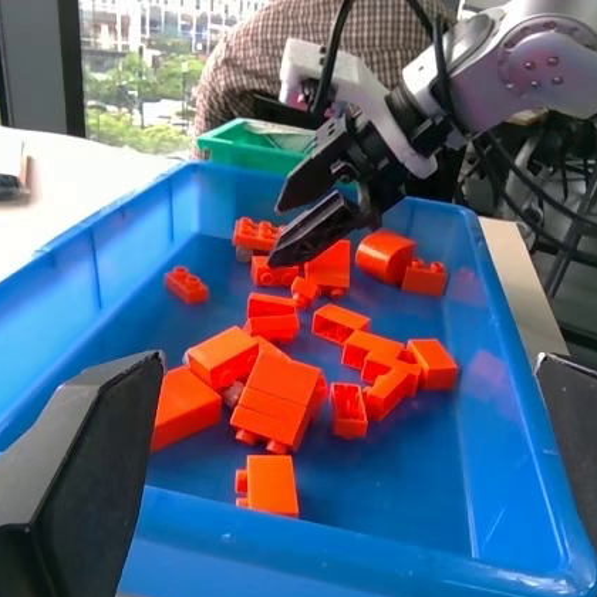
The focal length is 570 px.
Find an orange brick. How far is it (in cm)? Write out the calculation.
Location: (265, 482)
Edge pixels: (235, 486), (296, 486)
Span in pixels = 296 - 235 = 61 px
Real span ~ 2.3 cm
Depth = focal length * real span / span in pixels = 570 * 2.3 / 61 = 21.5 cm
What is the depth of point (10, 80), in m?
0.87
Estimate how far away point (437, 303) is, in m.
0.39
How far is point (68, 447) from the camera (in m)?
0.07
